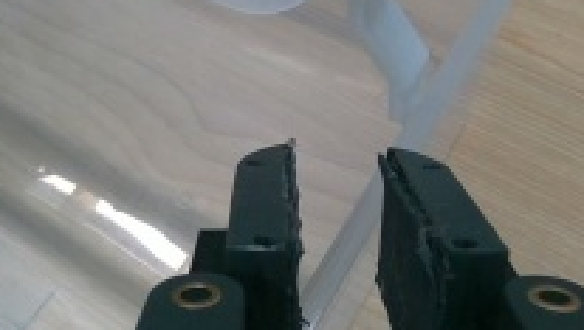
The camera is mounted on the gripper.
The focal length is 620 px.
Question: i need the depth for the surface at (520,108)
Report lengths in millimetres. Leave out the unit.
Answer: 242

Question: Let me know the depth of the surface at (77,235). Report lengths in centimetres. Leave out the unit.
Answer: 22.2

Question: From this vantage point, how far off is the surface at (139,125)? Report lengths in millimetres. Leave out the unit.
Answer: 246

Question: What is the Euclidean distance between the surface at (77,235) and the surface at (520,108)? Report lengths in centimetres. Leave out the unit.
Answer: 17.6

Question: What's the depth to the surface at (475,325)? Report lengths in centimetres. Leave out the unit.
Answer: 7.7

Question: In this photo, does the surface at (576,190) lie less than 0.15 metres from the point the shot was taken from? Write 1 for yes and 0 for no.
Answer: 0

